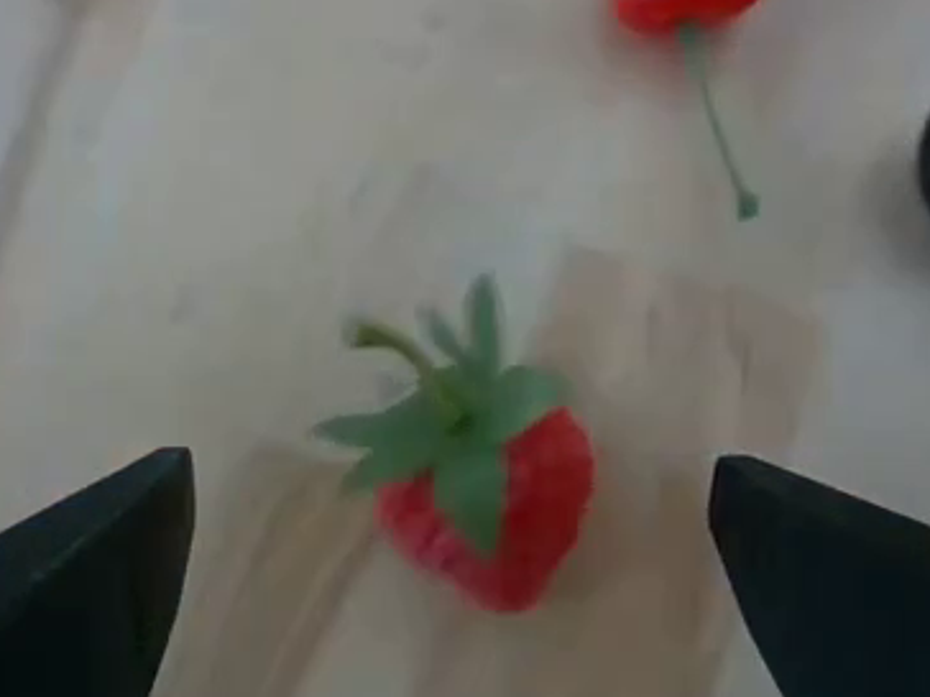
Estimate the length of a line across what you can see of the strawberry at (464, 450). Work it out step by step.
Real span ≈ 4.8 cm
Opposite edges: (381, 326), (548, 576)
Span in pixels = √((548 - 381)² + (576 - 326)²) = 301 px
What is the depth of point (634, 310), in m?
0.137
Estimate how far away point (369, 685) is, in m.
0.136
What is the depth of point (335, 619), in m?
0.138
